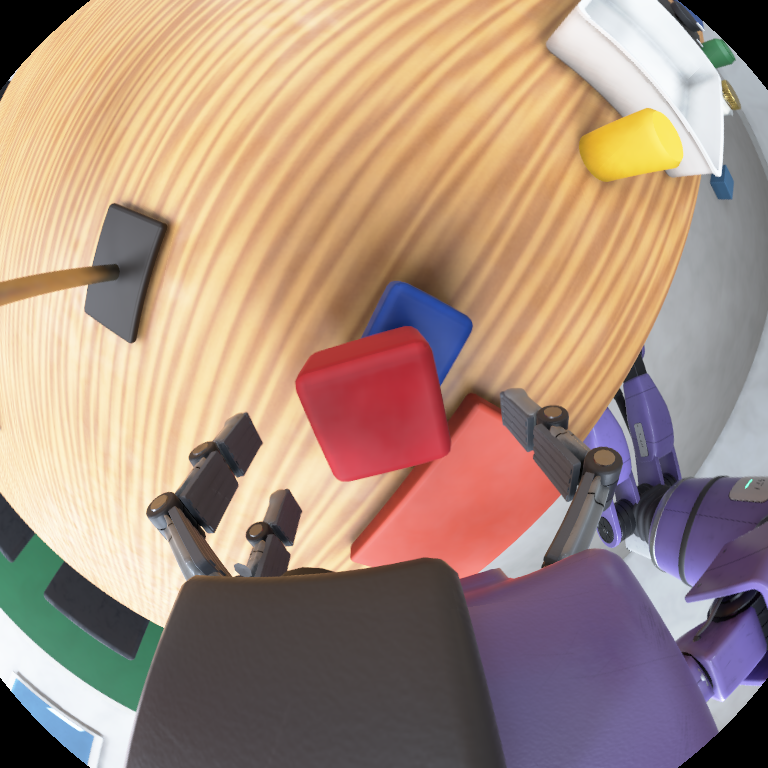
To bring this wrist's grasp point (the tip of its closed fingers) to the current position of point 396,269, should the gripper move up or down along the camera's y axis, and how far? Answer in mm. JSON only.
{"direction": "up", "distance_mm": 118}

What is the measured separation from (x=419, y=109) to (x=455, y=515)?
14.91 inches

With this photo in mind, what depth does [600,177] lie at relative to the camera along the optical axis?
0.174 metres

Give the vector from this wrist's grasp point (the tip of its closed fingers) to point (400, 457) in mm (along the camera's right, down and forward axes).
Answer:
(8, 10, 4)

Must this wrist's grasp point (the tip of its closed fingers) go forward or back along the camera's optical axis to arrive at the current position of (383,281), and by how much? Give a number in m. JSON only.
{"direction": "forward", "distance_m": 0.064}

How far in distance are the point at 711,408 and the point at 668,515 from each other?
8.118 ft

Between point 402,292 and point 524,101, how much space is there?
0.764 ft

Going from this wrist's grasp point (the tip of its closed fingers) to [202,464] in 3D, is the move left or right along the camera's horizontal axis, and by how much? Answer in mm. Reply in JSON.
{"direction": "left", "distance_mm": 74}

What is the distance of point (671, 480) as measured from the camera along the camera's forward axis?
46.3 centimetres

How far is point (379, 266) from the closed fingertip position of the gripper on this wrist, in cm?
13.4

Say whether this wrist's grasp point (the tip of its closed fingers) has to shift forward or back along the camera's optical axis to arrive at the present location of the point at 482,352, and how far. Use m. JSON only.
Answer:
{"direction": "forward", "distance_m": 0.089}

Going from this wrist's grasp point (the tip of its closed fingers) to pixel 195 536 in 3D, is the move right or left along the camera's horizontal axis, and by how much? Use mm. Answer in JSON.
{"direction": "left", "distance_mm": 55}

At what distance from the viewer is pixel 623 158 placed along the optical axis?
12.9 centimetres

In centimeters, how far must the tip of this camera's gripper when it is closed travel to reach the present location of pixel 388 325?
7.2

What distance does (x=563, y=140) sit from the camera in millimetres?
166

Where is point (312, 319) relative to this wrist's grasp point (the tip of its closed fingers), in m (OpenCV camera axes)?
(-0.057, -0.081, 0.072)

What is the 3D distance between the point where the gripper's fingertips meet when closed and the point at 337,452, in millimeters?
27

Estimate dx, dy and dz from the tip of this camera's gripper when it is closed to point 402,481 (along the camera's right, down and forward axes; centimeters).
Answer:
(1.8, 7.0, 13.6)

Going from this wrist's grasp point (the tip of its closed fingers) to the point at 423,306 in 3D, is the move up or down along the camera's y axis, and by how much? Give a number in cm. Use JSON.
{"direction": "up", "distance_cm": 7.8}

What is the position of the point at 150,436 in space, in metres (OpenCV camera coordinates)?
(-0.267, 0.060, 0.255)
